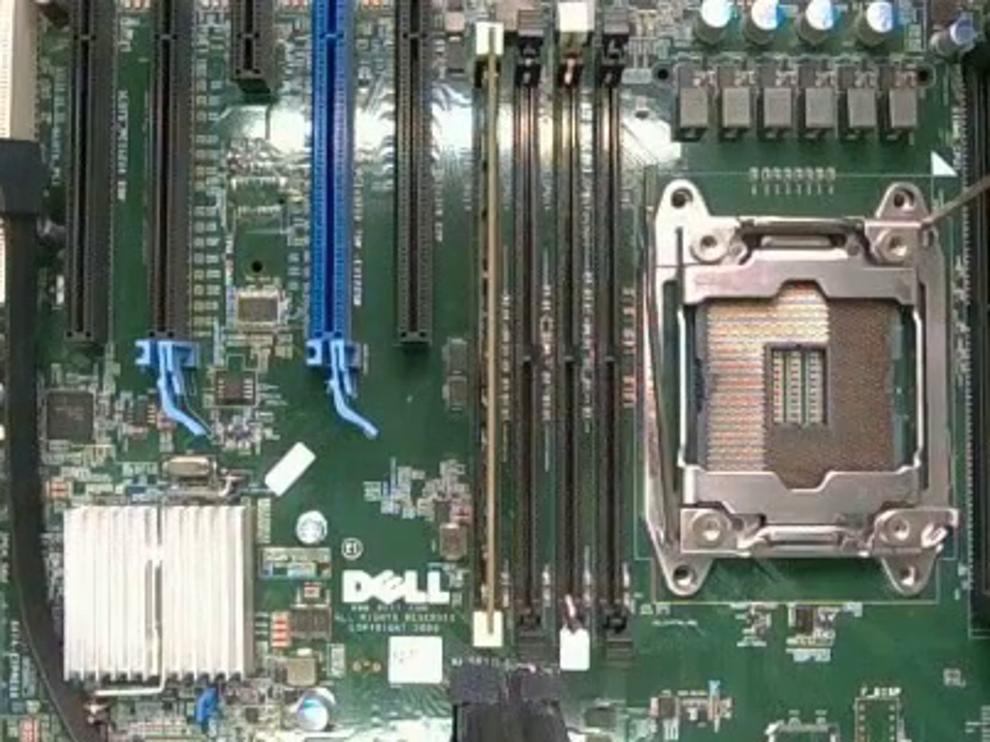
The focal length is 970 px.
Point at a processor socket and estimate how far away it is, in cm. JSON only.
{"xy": [792, 332], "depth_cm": 24.0}
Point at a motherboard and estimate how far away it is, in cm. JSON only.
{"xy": [524, 303], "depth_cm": 24.2}
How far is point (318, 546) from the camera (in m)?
0.242
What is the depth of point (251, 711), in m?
0.241
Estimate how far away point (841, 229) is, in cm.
23.9
